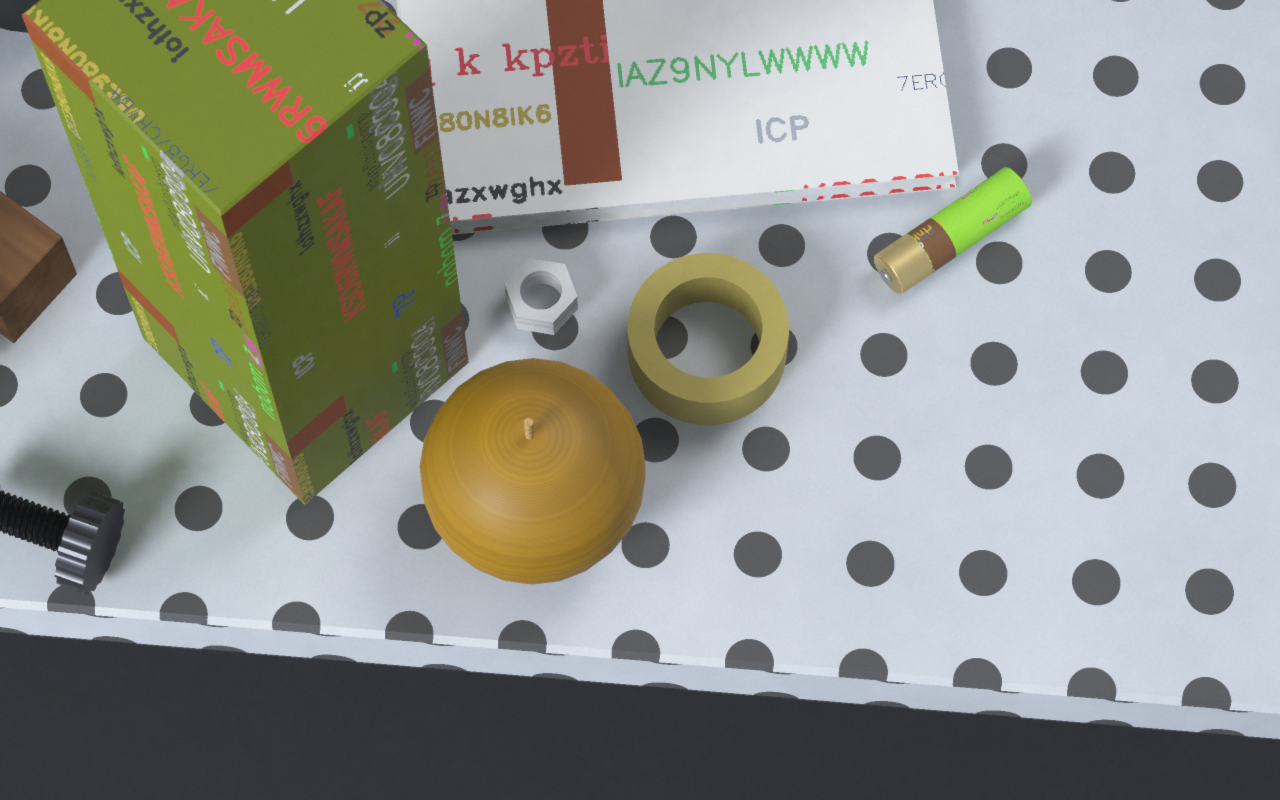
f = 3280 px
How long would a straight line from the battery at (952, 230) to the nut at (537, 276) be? 0.125 m or so.
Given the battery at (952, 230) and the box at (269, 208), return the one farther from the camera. The battery is farther.
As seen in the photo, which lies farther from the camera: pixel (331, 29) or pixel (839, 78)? Pixel (839, 78) is further.
